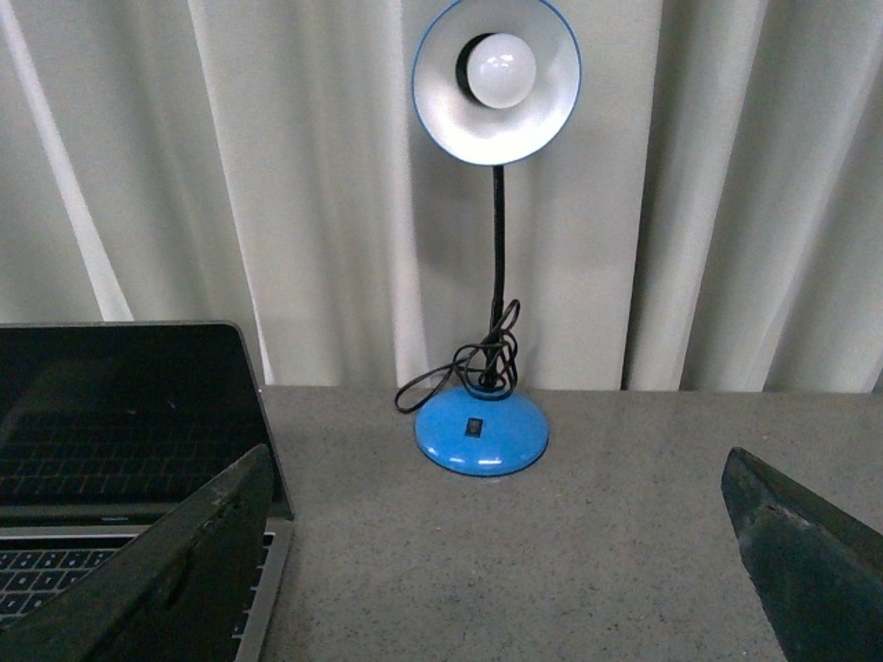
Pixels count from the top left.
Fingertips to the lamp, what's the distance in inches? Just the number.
13.3
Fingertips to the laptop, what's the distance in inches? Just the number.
17.4
